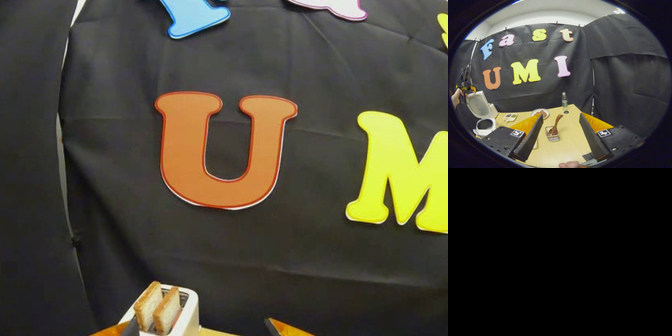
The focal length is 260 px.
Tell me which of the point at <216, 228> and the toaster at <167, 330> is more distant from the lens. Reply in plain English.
The point at <216, 228>, it's more distant.

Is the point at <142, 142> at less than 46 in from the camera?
Yes

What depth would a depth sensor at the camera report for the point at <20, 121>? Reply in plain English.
The point at <20, 121> sits about 17.4 in away.

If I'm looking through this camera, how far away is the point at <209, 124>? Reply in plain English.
21.9 in, roughly.

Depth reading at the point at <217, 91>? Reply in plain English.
Approximately 21.6 in.

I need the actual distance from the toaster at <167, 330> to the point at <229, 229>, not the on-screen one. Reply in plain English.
roughly 11.1 in

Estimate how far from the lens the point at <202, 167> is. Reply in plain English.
22.1 in or so.

